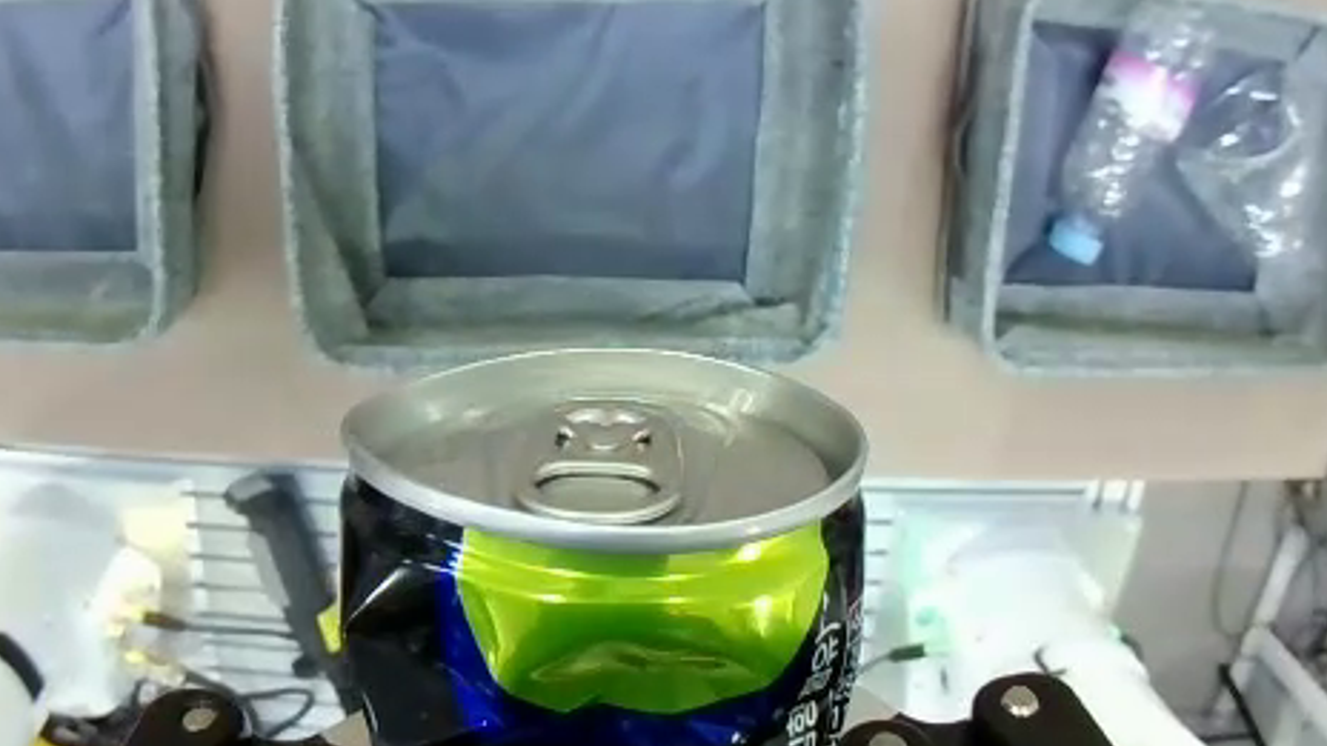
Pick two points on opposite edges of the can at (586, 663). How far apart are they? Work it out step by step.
Physical size ≈ 5.8 cm
Endpoints: (349, 659), (852, 668)
Size in pixels = √((852 − 349)² + (668 − 659)²) = 503 px
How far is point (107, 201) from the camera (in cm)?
57.5
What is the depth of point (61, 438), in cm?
63.6
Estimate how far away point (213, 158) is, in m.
0.572
